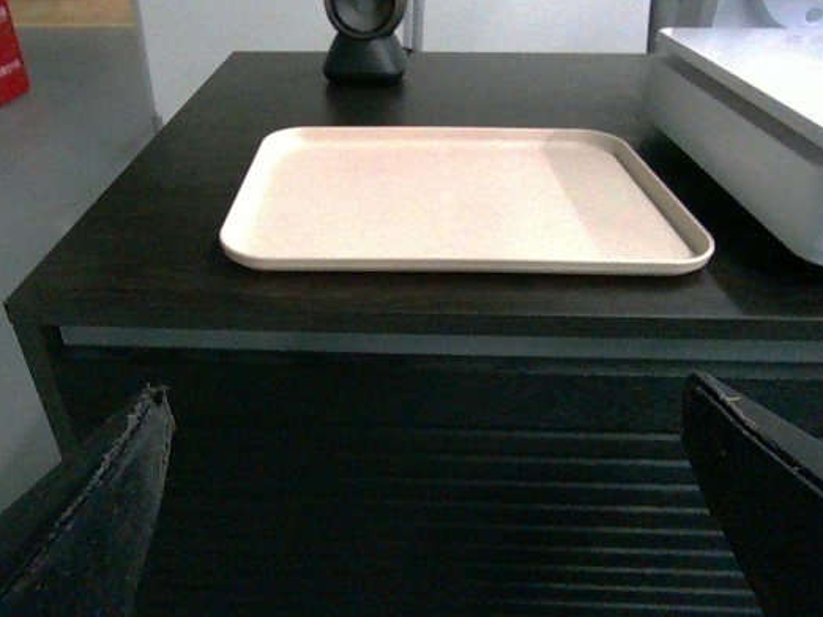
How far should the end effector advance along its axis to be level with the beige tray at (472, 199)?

34.9 cm

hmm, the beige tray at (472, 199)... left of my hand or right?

right

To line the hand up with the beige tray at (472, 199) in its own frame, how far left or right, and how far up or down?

7.1 cm right, then 13.6 cm down

